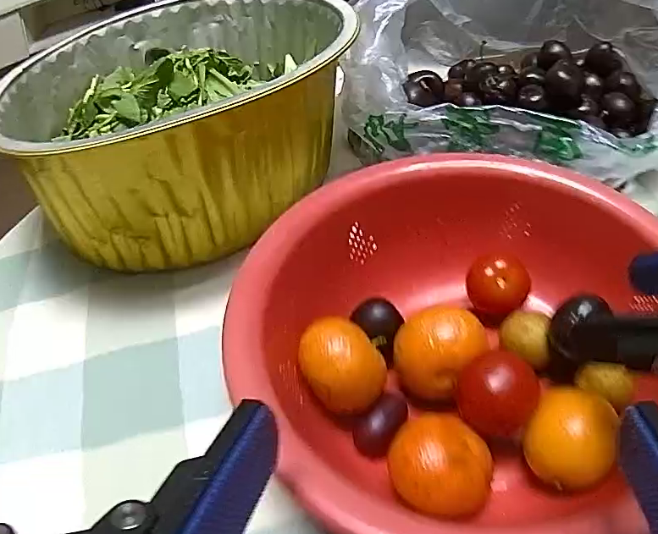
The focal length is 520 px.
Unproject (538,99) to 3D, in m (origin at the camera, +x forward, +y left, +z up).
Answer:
(0.334, -0.143, 0.120)

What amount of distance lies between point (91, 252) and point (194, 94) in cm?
12.1

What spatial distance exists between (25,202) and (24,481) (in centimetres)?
132.5

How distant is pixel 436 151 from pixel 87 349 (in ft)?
0.727

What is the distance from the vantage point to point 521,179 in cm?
24.1

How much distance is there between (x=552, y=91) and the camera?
33.0 cm

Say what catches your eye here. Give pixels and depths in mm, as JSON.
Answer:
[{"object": "red colander", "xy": [311, 269], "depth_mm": 227}, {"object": "dark plum", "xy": [574, 314], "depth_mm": 190}, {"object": "round checked tabletop", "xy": [38, 370], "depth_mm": 248}]

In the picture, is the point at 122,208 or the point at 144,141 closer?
the point at 144,141

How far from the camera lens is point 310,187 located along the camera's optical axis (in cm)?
31.3

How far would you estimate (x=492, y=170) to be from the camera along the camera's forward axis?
244 mm

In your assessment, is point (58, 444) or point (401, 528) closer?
point (401, 528)

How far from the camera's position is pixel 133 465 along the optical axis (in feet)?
0.679

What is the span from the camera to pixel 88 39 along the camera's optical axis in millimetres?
355

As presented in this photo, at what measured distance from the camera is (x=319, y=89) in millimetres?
269

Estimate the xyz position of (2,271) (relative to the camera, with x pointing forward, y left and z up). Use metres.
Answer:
(0.310, 0.229, -0.002)

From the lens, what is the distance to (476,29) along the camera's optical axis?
34.9 cm

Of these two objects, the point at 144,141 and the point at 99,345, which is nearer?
the point at 144,141

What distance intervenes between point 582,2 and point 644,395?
30.6 centimetres
